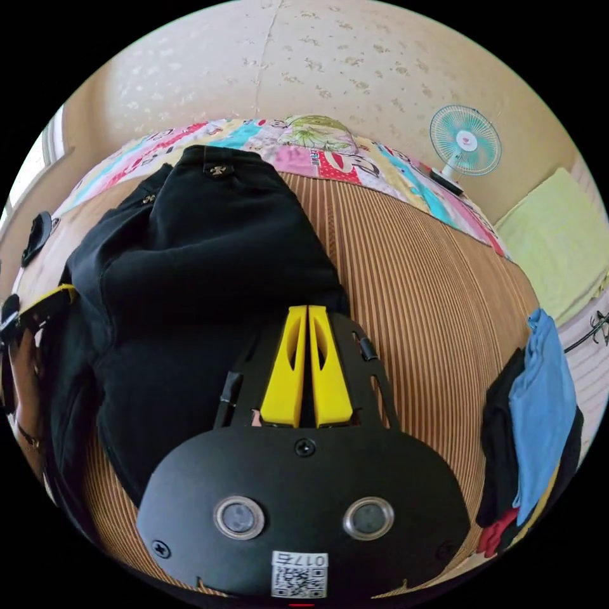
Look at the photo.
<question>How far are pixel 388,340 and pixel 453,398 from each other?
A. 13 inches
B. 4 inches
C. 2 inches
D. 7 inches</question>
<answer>B.</answer>
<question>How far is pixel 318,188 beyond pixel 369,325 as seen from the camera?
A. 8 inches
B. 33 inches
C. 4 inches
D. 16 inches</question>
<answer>C.</answer>
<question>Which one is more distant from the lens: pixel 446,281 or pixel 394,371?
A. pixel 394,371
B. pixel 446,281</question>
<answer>B.</answer>
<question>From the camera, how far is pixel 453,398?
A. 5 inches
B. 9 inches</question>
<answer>A.</answer>
